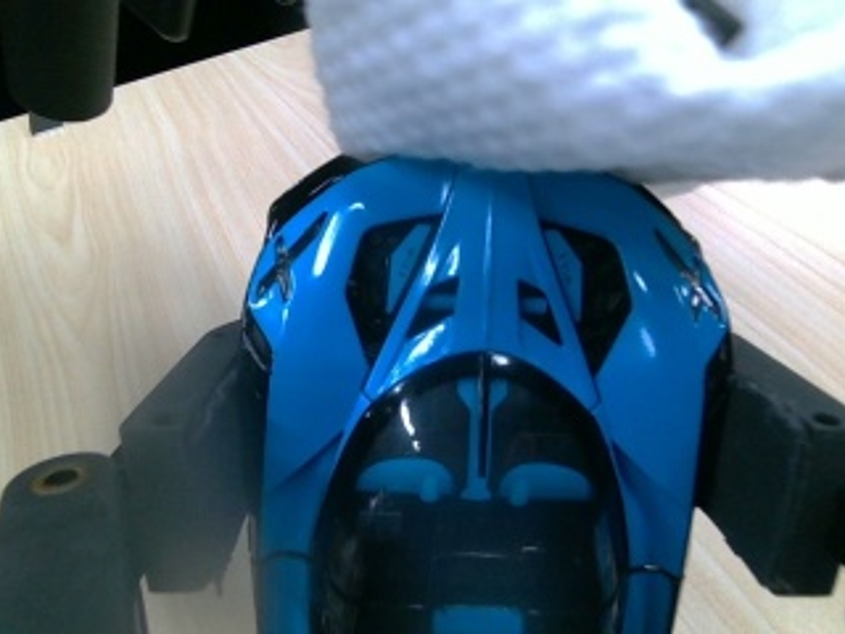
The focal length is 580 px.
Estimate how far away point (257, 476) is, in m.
0.078
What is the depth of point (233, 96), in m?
0.391
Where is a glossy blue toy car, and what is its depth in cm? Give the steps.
Location: (487, 313)
Opposite edges: (268, 396), (706, 396)
Size in the image = 706 - 268 = 438 px
Actual size ≈ 5.5 cm
Depth = focal length · actual size / size in the image = 580 · 5.5 / 438 = 7.3 cm
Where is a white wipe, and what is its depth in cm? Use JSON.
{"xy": [516, 85], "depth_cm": 7.1}
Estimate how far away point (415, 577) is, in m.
0.070
